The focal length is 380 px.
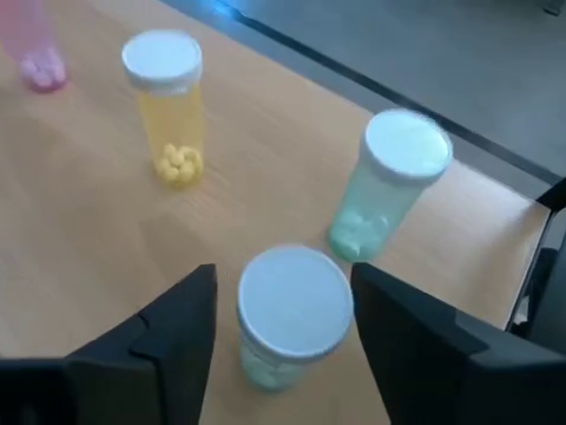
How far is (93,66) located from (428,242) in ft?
0.642

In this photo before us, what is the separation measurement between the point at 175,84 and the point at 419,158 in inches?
3.10

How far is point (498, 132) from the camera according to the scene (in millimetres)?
1708

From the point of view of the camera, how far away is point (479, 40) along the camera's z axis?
2.075 meters

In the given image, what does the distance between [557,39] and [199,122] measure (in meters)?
2.673

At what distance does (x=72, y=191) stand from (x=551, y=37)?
2.705 metres

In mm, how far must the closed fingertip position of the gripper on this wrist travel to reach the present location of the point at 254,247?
52

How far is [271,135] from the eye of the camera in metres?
0.193

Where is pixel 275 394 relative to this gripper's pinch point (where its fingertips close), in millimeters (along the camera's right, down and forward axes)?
(-5, 44, 22)

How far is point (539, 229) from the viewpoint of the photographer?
18.5 centimetres

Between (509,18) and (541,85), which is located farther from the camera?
(509,18)

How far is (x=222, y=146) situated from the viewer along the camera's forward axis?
185 millimetres

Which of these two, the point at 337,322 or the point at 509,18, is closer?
the point at 337,322

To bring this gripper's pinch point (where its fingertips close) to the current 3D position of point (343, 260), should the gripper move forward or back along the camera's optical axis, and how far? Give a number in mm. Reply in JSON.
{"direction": "forward", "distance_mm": 52}

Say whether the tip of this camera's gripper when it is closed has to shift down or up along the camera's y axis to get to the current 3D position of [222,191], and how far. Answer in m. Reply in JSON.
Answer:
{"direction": "up", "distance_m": 0.028}

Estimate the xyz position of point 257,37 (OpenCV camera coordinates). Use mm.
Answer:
(-130, -868, 1884)

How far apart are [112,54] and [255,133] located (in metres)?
0.100

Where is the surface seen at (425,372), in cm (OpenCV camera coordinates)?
(2.6, 2.9, 7.2)

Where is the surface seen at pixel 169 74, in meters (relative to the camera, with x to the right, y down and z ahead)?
(-0.036, -0.044, 0.119)

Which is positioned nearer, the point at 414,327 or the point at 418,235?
the point at 414,327

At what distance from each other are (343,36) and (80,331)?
209.2cm

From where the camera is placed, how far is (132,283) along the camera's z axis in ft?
0.472

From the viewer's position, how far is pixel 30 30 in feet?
0.548

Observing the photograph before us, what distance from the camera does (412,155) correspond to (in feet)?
0.376

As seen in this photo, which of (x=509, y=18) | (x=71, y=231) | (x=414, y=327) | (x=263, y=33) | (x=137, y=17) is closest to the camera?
(x=414, y=327)

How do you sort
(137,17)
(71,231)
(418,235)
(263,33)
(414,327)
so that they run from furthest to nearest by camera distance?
(263,33)
(137,17)
(418,235)
(71,231)
(414,327)

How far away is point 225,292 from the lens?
0.147 m
